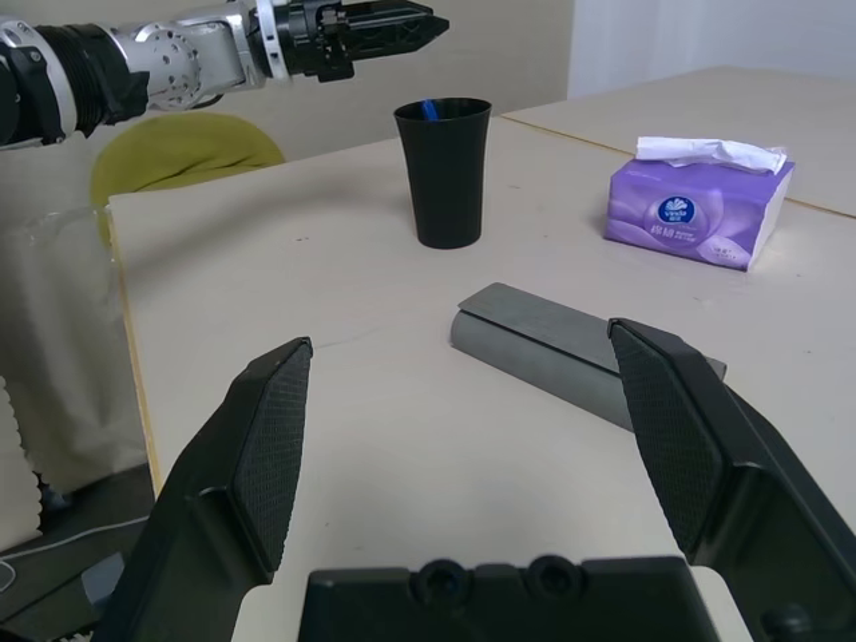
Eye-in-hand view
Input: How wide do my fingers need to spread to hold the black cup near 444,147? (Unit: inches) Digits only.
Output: 2.4
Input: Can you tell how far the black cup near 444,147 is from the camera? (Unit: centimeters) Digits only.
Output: 40.4
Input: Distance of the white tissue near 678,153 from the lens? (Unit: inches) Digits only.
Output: 16.1
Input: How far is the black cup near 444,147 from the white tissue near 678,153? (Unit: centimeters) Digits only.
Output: 18.4
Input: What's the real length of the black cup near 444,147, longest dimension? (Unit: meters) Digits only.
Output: 0.128
